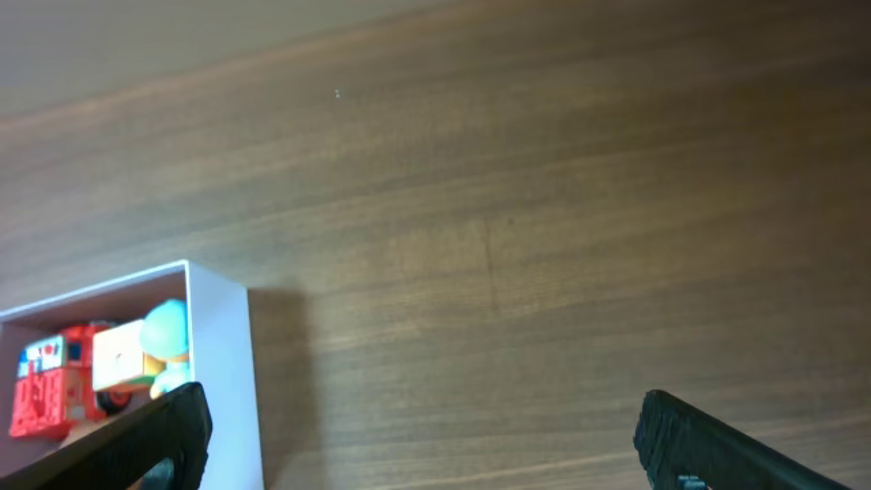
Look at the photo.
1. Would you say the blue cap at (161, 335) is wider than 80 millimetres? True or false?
false
